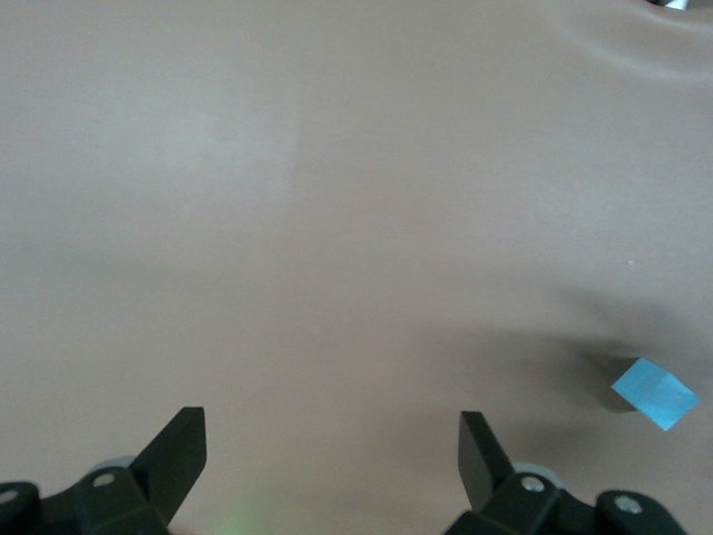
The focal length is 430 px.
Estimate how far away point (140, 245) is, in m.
0.612
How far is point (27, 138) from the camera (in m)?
0.593
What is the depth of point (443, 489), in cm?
65.7
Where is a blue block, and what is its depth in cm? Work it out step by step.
Location: (647, 385)
Endpoints: (641, 410), (671, 374)
Span in pixels = sqrt((671 - 641)**2 + (410 - 374)**2) = 47 px
Real span ~ 6.3 cm
Depth = focal length * real span / span in pixels = 430 * 6.3 / 47 = 57.6 cm
